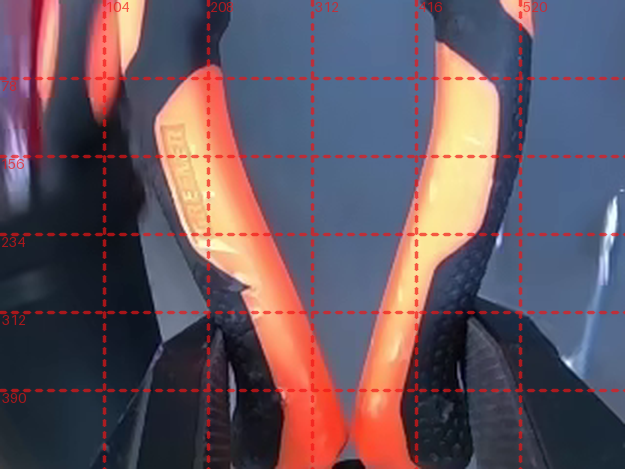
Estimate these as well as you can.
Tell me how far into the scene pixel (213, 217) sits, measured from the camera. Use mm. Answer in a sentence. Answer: Pixel (213, 217) sits about 106 mm away.
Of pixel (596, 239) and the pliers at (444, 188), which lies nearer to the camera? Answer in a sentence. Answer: The pliers at (444, 188) are in front.
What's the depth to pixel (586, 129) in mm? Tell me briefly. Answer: About 177 mm.
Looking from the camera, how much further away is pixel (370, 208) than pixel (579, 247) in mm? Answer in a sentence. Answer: Pixel (370, 208) is 40 mm farther back.
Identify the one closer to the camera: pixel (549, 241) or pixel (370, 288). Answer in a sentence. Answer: Pixel (549, 241) is closest.
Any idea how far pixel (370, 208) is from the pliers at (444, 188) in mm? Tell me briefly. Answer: About 129 mm apart.
